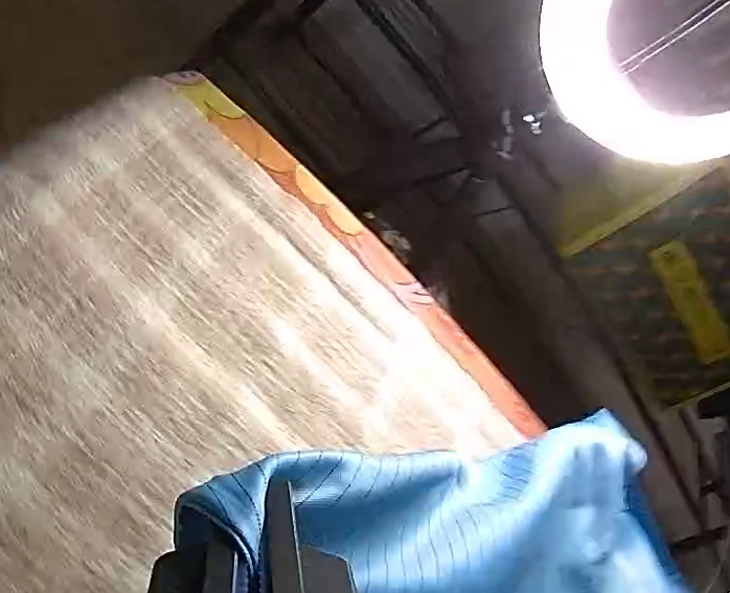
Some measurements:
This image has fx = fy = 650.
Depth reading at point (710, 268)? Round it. Looks like 0.75 meters.
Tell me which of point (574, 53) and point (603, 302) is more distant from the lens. Point (603, 302) is the more distant one.
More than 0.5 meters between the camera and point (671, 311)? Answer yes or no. yes
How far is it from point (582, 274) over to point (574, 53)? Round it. 0.54 meters or so.
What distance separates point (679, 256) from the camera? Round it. 0.75 meters, roughly.
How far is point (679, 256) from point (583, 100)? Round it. My estimate is 0.51 meters.
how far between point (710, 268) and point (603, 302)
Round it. Roughly 0.16 meters in a straight line.
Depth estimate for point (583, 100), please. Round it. Looks like 0.33 meters.
